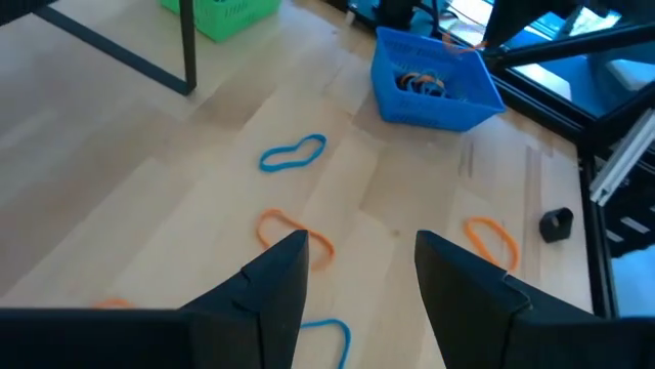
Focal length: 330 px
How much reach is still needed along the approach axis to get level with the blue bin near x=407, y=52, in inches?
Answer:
Still 14.7 in.
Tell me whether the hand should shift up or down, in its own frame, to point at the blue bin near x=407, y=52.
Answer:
Go up.
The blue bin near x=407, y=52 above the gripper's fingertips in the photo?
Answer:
Yes.
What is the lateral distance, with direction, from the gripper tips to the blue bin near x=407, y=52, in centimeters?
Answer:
About 9.0 cm right.
